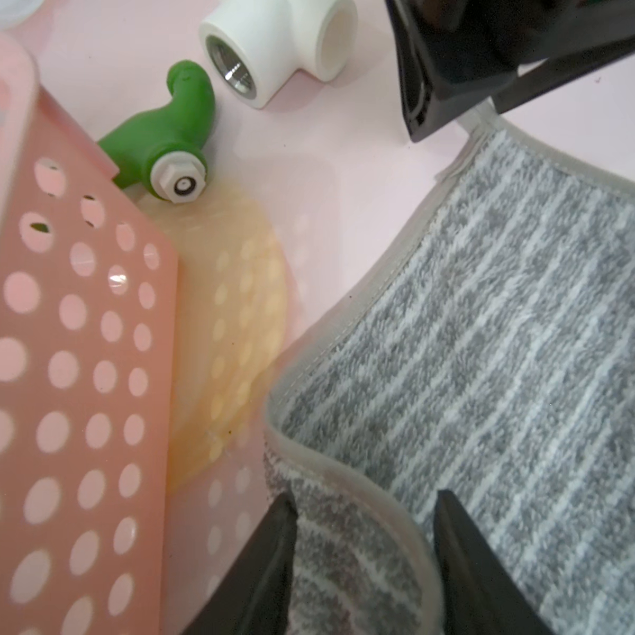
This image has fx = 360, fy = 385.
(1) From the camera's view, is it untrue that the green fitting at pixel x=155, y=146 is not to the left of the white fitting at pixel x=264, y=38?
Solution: Yes
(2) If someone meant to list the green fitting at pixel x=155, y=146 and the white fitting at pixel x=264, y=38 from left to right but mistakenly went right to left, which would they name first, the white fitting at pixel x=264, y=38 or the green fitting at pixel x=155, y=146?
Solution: The white fitting
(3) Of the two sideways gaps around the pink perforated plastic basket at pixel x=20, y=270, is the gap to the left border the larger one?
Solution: No
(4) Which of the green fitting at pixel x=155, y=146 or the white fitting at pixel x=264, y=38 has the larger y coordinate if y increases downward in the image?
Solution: The green fitting
